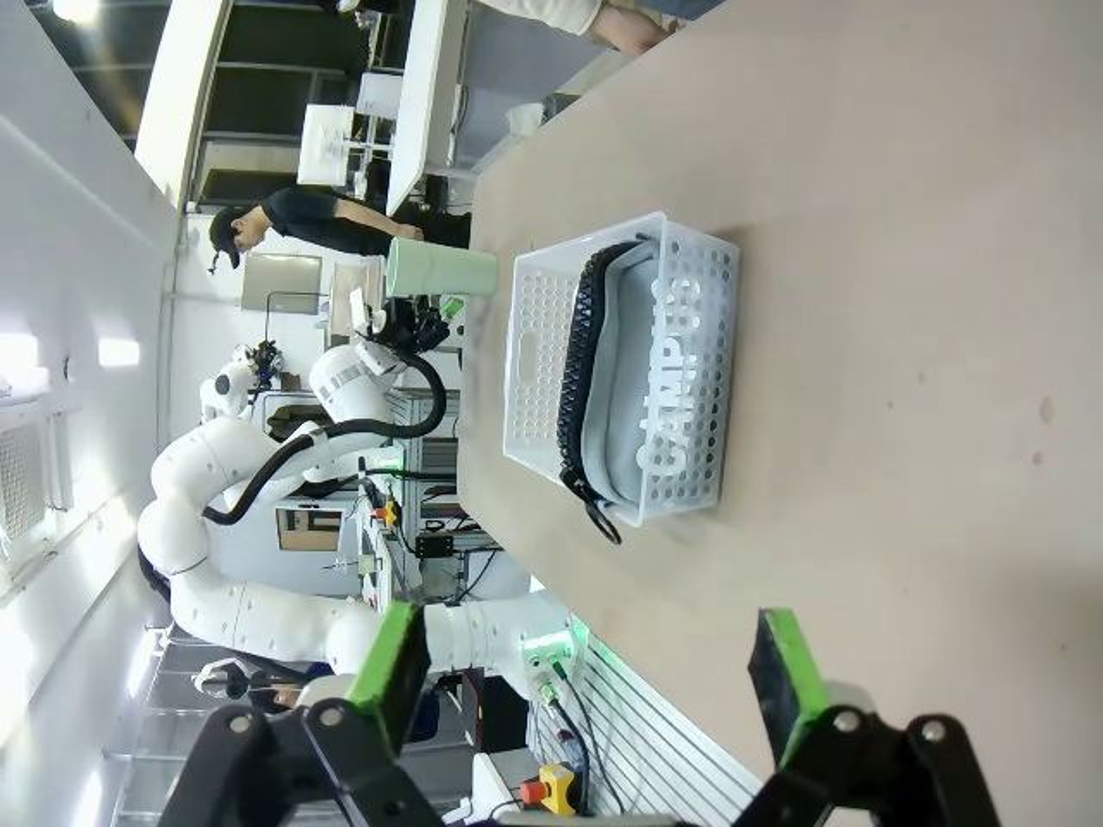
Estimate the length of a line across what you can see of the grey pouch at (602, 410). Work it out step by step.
Real span ≈ 20.4 cm
Opposite edges: (594, 524), (615, 246)
Span in the image = √((615 − 594)² + (524 − 246)²) = 279 px
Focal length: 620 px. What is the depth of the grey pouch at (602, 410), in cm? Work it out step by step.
Depth = focal length × real span ÷ span in the image = 620 × 20.4 ÷ 279 = 45.3 cm
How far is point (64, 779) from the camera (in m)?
2.11
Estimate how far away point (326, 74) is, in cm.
527.1
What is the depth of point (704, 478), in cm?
44.1
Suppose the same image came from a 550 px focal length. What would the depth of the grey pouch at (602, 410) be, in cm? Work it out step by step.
Depth = focal length × real span ÷ span in the image = 550 × 20.4 ÷ 279 = 40.2 cm
